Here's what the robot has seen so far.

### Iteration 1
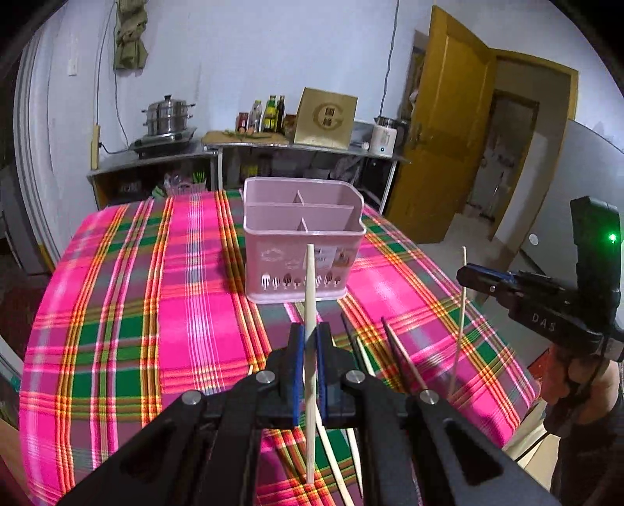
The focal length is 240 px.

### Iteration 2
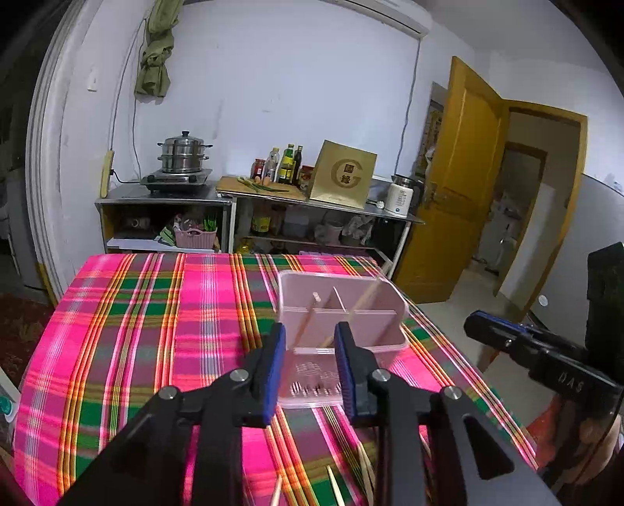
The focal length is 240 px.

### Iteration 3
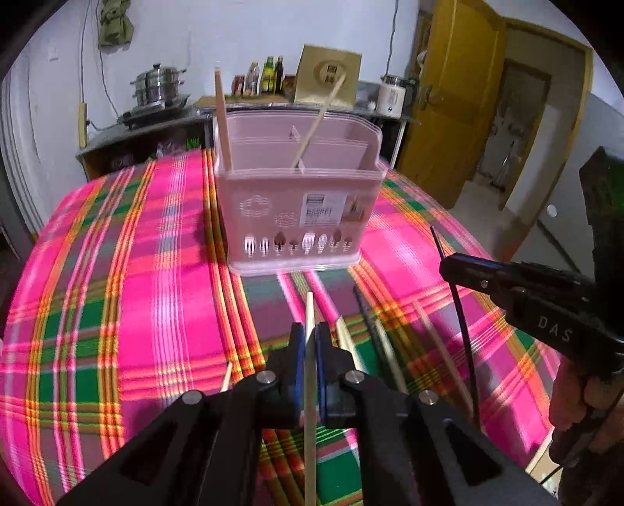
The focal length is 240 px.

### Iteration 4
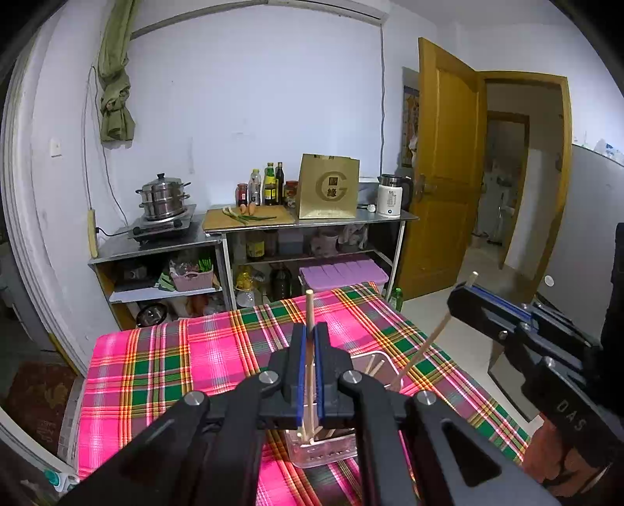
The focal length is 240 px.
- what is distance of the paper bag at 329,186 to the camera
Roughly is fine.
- About 110 cm
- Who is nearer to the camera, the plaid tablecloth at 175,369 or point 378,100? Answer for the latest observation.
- The plaid tablecloth at 175,369
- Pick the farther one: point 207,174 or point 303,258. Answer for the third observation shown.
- Point 207,174
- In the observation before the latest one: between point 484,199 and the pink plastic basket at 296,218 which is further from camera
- Point 484,199
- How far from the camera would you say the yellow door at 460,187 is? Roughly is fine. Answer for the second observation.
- About 139 cm
